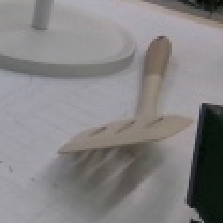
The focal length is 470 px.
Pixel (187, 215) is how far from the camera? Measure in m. Approx. 0.300m
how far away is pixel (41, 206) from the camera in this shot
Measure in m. Approx. 0.270m
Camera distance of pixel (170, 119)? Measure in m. Approx. 0.313m
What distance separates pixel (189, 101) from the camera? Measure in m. Approx. 0.450m
